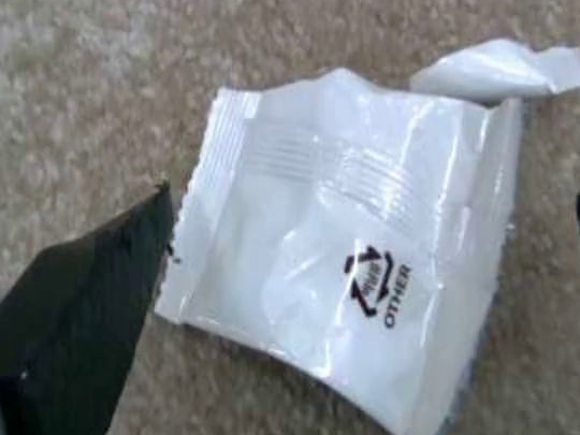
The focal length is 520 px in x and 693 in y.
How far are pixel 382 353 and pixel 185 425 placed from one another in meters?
0.07

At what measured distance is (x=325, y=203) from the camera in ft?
0.47

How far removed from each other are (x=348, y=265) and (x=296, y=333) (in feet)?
0.07

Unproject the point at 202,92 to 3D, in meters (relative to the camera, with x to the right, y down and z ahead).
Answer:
(-0.029, -0.032, 0.179)

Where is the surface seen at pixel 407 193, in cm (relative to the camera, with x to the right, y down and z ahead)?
(3.2, -0.5, 14.1)

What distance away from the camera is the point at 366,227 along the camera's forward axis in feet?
0.46

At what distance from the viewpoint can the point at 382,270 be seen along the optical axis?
0.14m

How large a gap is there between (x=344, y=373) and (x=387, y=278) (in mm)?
22

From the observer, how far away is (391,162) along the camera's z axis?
0.14 m

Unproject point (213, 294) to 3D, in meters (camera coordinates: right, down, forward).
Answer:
(-0.022, 0.017, 0.155)

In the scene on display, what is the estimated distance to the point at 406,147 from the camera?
0.470 feet

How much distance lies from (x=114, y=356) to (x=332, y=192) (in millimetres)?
68

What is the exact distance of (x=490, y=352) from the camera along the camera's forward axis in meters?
0.15

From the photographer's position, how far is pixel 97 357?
0.09 metres

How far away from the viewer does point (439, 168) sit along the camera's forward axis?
14.0 centimetres

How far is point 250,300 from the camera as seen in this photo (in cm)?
14.9

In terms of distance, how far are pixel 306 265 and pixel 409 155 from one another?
0.04 m
